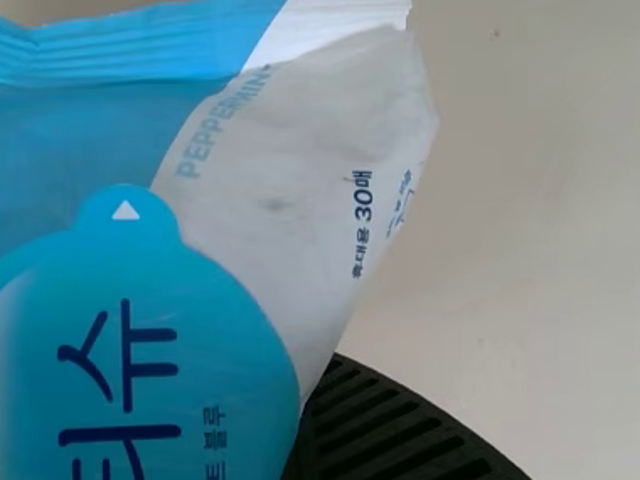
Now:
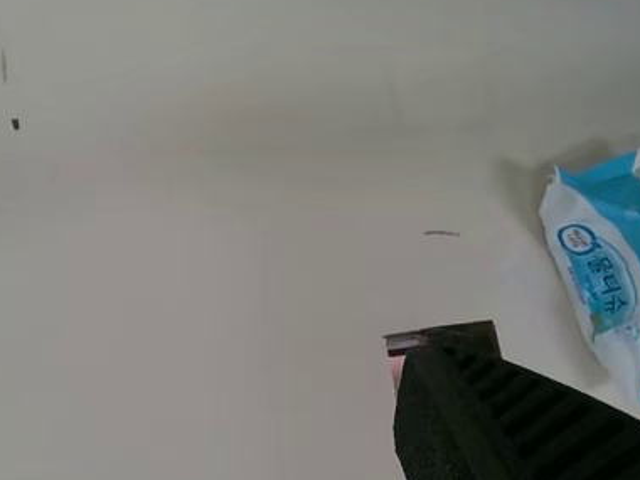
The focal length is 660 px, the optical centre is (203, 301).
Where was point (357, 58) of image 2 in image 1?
out of view
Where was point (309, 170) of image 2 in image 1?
out of view
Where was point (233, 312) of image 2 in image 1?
out of view
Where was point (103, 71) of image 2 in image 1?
out of view
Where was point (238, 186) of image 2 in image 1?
out of view
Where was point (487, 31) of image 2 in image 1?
out of view
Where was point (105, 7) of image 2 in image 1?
out of view
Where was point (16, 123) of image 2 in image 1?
out of view
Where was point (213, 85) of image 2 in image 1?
out of view
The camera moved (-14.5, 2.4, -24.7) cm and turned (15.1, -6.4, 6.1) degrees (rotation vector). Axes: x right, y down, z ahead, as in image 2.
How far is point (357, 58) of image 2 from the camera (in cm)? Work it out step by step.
In image 1: out of view, so can't triangulate
Depth ~ 41.2 cm
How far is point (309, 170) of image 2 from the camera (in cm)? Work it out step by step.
In image 1: out of view, so can't triangulate
Depth ~ 39.0 cm
